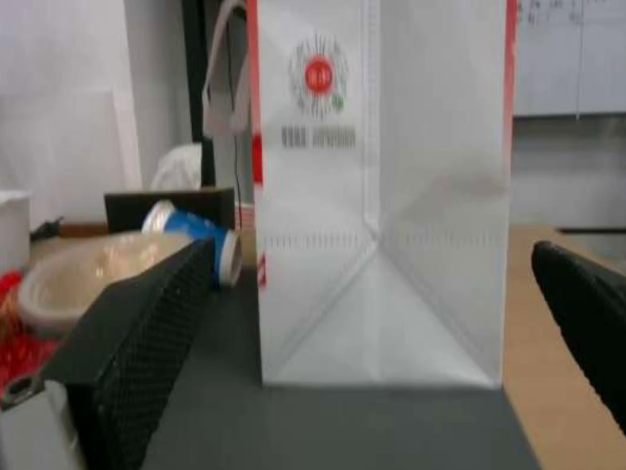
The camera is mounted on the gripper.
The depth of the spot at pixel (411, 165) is 28 centimeters.
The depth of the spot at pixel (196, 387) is 33 centimeters.
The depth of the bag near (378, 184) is 29 centimeters.
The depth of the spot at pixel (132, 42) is 85 centimeters.
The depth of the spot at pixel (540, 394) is 28 centimeters.
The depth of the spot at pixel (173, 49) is 99 centimeters.
